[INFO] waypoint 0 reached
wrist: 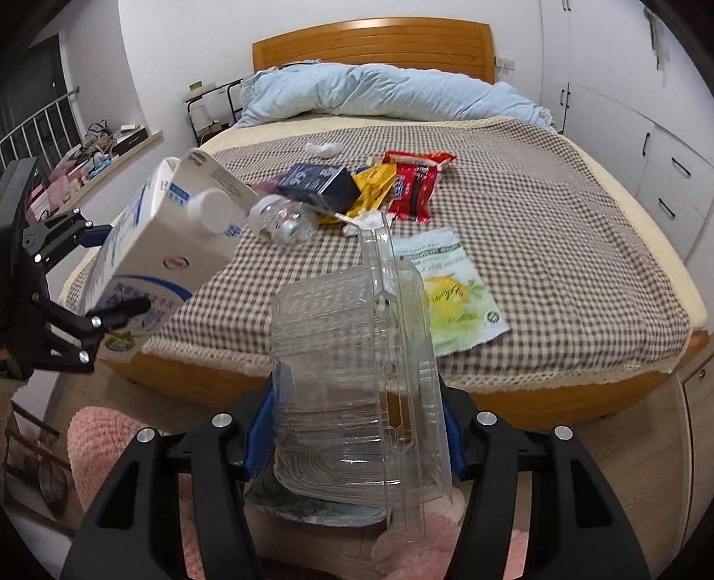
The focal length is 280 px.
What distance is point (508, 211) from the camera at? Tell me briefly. Looking through the camera, point (508, 211) is about 0.415 metres away.
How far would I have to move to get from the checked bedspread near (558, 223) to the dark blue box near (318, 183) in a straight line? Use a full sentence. From the checked bedspread near (558, 223) to the dark blue box near (318, 183) it is 0.417 metres.
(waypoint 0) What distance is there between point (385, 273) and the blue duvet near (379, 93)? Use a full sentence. Between point (385, 273) and the blue duvet near (379, 93), the distance is 1.011 metres.
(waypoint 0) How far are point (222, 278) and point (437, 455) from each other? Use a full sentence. The actual distance between point (222, 278) and point (437, 455) is close to 0.365 metres.
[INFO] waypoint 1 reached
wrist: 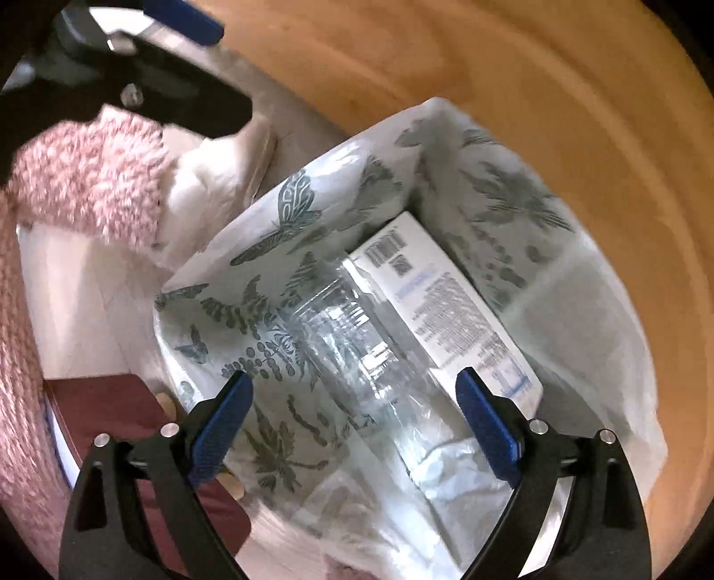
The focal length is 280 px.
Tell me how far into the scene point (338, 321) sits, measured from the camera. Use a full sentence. Relative to the camera, point (338, 321) sits at a depth of 0.262 metres.
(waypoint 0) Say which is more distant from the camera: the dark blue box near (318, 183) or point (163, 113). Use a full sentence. Comparing point (163, 113) and the dark blue box near (318, 183), the more distant object is point (163, 113).
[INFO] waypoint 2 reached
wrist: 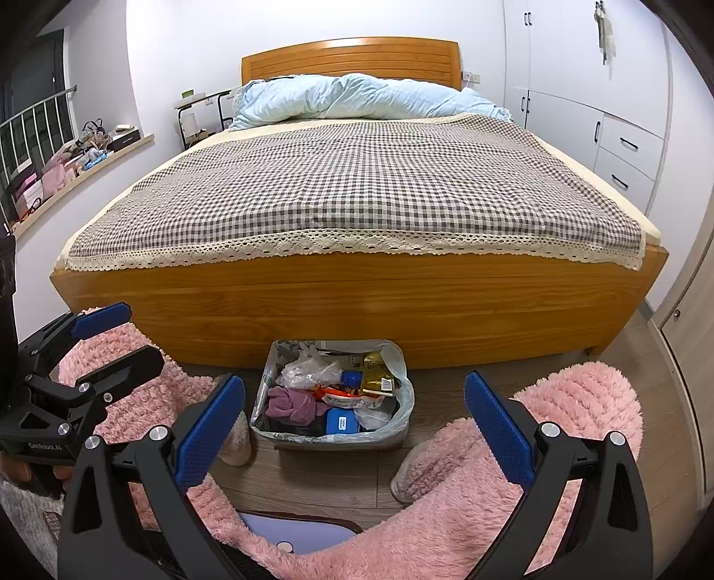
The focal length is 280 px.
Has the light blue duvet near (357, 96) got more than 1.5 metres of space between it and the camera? No.
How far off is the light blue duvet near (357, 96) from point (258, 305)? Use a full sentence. The distance from point (258, 305) to the light blue duvet near (357, 96) is 1.028 metres.
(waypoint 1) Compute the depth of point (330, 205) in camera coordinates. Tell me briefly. The camera depth at point (330, 205) is 0.179 metres.
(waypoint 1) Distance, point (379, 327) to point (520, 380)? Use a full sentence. Taking depth into account, point (379, 327) and point (520, 380) are 0.142 metres apart.
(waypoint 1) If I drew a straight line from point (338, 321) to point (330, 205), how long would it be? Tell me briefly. From point (338, 321) to point (330, 205) it is 0.120 metres.
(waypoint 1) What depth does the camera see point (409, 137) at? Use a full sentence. The estimated depth of point (409, 137) from the camera is 0.155 metres.
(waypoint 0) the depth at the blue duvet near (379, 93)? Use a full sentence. The estimated depth of the blue duvet near (379, 93) from the camera is 0.805 metres.
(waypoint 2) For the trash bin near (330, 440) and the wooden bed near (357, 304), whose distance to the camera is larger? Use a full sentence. As for the trash bin near (330, 440) and the wooden bed near (357, 304), the farther away is the wooden bed.
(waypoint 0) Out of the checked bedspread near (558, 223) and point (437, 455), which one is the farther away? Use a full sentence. Of the checked bedspread near (558, 223) and point (437, 455), the one with the larger depth is the checked bedspread near (558, 223).
